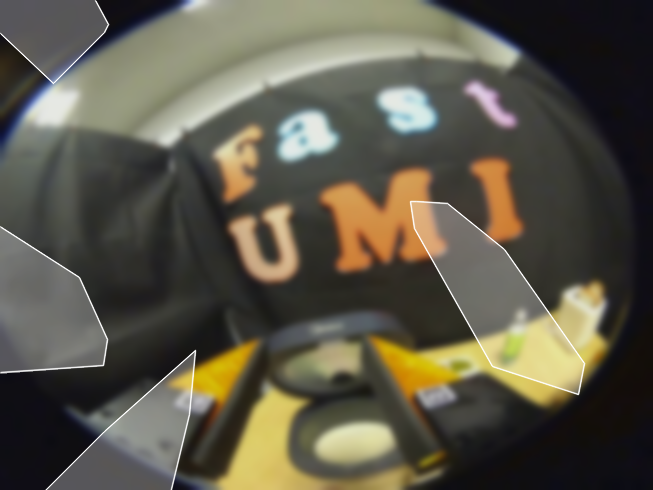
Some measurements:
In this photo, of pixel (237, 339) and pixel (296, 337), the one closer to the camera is pixel (296, 337).
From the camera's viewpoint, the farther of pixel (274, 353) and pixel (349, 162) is pixel (349, 162).
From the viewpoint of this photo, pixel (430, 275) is 64cm away.
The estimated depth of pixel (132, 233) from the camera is 61cm.
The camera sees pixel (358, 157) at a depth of 67cm.
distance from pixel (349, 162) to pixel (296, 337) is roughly 64cm
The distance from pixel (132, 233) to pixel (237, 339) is 83cm.
